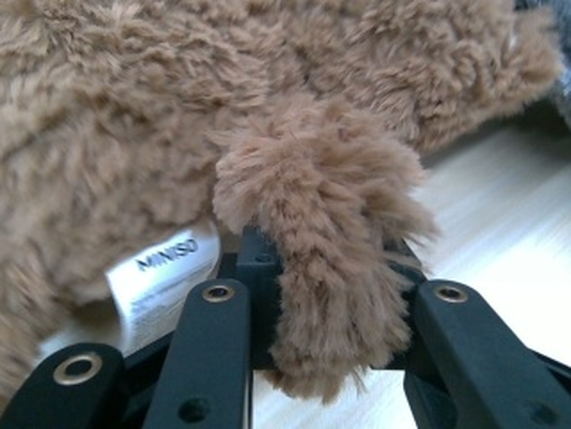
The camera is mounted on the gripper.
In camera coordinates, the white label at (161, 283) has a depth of 113mm.
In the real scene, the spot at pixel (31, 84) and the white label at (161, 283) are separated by 66mm, point to point.
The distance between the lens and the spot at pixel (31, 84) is 106mm.
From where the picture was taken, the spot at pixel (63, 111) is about 108mm away.
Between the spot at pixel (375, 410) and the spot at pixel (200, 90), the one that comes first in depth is the spot at pixel (200, 90).
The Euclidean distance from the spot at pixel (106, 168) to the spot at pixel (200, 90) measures 42mm.
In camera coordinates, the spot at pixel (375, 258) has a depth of 82mm.
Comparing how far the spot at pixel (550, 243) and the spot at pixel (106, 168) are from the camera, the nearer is the spot at pixel (106, 168).
